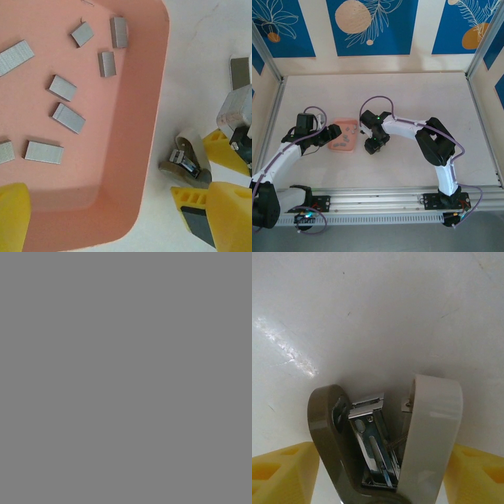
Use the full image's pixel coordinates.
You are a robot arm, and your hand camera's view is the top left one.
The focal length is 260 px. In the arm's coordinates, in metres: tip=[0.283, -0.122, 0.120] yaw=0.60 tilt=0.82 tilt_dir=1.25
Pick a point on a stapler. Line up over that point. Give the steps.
Stapler: pixel (187, 162)
Where the gripper would land: (19, 153)
Error right in the image ~ 0.160 m
Error up in the image ~ -0.028 m
Image right, in the arm's axes = (cos(yaw), sin(yaw)) = (cos(0.60), sin(0.60)) = (0.825, 0.565)
Image up, in the arm's axes = (-sin(yaw), cos(yaw)) = (-0.565, 0.825)
Move = error right * image right + error up * image up = 0.160 * (0.825, 0.565) + (-0.028) * (-0.565, 0.825) = (0.148, 0.067) m
New position = tip + move = (0.283, -0.122) + (0.148, 0.067) = (0.431, -0.055) m
Length of the move = sqrt(0.148**2 + 0.067**2) = 0.162 m
Already lined up (within 0.02 m)? 0.162 >= 0.02, so no
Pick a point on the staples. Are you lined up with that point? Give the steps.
Staples: pixel (62, 87)
Where the gripper would land: (19, 153)
Error right in the image ~ 0.030 m
Error up in the image ~ 0.045 m
Image right, in the arm's axes = (cos(yaw), sin(yaw)) = (cos(0.60), sin(0.60)) = (0.825, 0.565)
Image up, in the arm's axes = (-sin(yaw), cos(yaw)) = (-0.565, 0.825)
Move = error right * image right + error up * image up = 0.030 * (0.825, 0.565) + 0.045 * (-0.565, 0.825) = (-0.001, 0.054) m
New position = tip + move = (0.283, -0.122) + (-0.001, 0.054) = (0.282, -0.068) m
Length of the move = sqrt((-0.001)**2 + 0.054**2) = 0.054 m
Lined up (within 0.02 m)? 0.054 >= 0.02, so no
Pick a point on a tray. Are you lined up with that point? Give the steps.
Tray: pixel (150, 113)
Where the gripper would land: (19, 153)
Error right in the image ~ 0.086 m
Error up in the image ~ 0.025 m
Image right, in the arm's axes = (cos(yaw), sin(yaw)) = (cos(0.60), sin(0.60)) = (0.825, 0.565)
Image up, in the arm's axes = (-sin(yaw), cos(yaw)) = (-0.565, 0.825)
Move = error right * image right + error up * image up = 0.086 * (0.825, 0.565) + 0.025 * (-0.565, 0.825) = (0.057, 0.069) m
New position = tip + move = (0.283, -0.122) + (0.057, 0.069) = (0.340, -0.053) m
Length of the move = sqrt(0.057**2 + 0.069**2) = 0.089 m
Lined up (within 0.02 m)? 0.089 >= 0.02, so no
